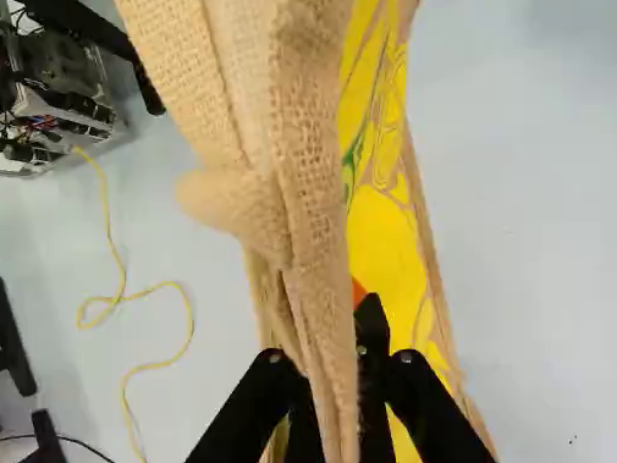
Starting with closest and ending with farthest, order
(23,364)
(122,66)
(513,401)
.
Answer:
(513,401)
(122,66)
(23,364)

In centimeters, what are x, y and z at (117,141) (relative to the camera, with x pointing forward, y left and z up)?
(129.0, 78.7, 37.3)

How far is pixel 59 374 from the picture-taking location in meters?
1.435

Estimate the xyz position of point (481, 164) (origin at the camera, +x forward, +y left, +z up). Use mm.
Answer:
(969, -612, 235)

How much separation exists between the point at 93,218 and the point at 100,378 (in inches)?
28.32

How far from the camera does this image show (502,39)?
0.931 meters

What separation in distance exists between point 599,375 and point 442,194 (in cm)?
86.1

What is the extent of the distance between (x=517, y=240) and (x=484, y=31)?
0.737m

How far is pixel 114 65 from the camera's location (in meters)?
1.278

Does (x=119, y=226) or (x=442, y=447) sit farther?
(x=119, y=226)

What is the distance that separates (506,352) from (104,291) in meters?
1.654

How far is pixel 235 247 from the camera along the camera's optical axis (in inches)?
46.64

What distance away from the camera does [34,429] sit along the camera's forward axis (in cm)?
144.8

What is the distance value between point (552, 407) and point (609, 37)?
131.4cm

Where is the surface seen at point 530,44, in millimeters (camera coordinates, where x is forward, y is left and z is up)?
(912, -757, 639)

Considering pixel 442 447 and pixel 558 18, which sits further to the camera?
pixel 558 18

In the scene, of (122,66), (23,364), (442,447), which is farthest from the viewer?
(23,364)

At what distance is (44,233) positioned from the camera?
1404 mm

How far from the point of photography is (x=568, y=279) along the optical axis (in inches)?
36.30

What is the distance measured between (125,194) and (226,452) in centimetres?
142.4

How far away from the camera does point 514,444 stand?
39.07 inches

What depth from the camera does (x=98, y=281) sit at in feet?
4.428

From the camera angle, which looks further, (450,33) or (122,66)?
(122,66)
